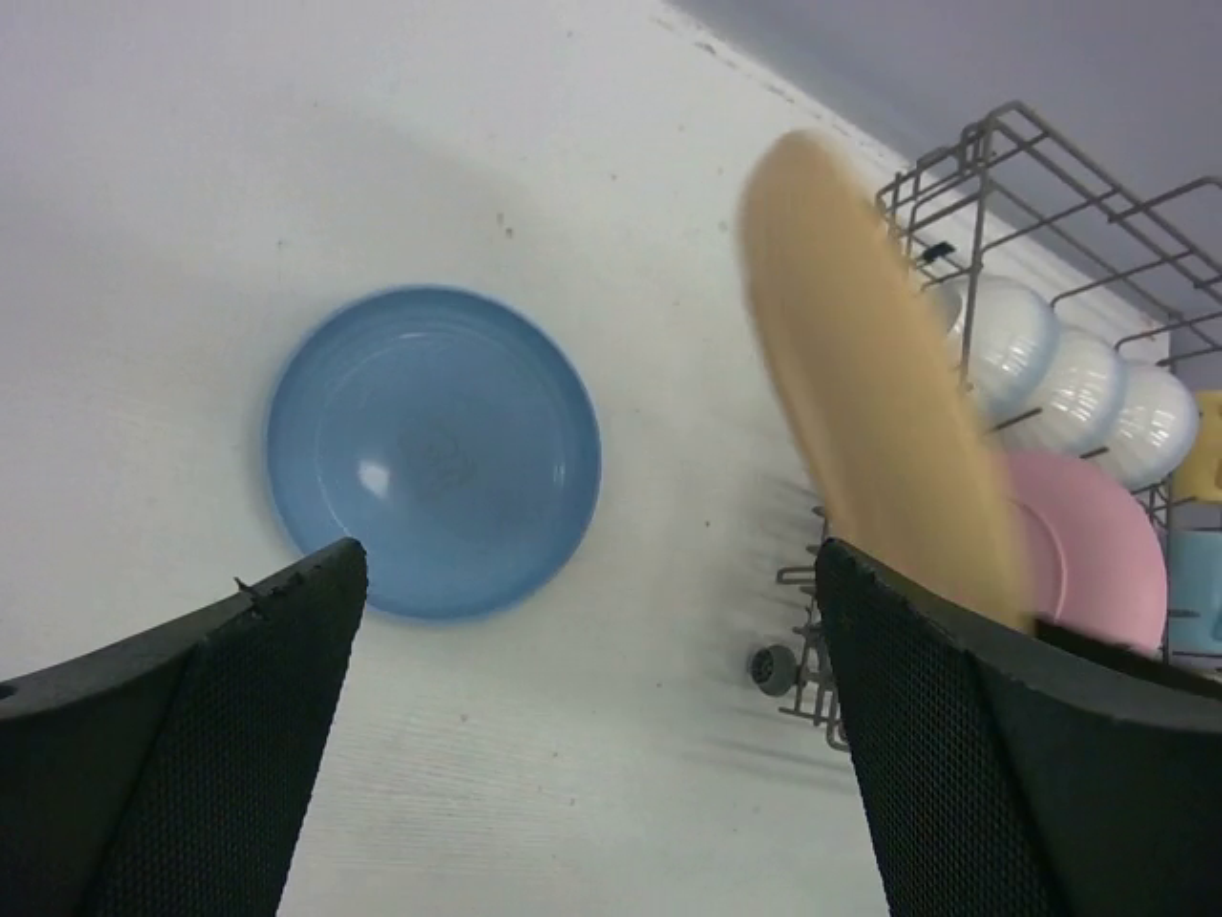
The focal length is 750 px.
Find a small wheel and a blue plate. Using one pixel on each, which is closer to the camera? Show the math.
Small wheel: at (774, 665), depth ≈ 51.2 cm
Blue plate: at (434, 449), depth ≈ 45.0 cm
Compare the depths: 45.0 < 51.2
Closer to the camera: blue plate
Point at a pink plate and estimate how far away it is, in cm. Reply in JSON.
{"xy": [1093, 554], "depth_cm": 39.7}
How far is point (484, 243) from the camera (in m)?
0.48
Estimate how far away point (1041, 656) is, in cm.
8.7
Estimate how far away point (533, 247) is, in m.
0.50
